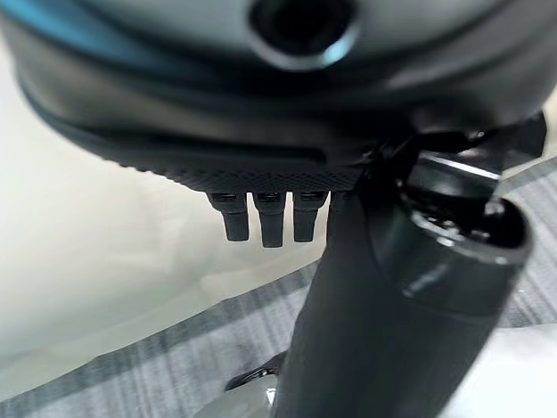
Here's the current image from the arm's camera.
Prompt: Is the camera closer to the point at (62, 245) than to the point at (203, 123)?
a) No b) Yes
Response: a

Prompt: Can you tell me whether the point at (18, 253) or the point at (353, 382) is closer to the camera?
a) the point at (18, 253) b) the point at (353, 382)
Response: b

Prompt: Is the distance from the camera to the point at (446, 177) smaller than the distance from the camera to the point at (63, 241)?
a) Yes b) No
Response: a

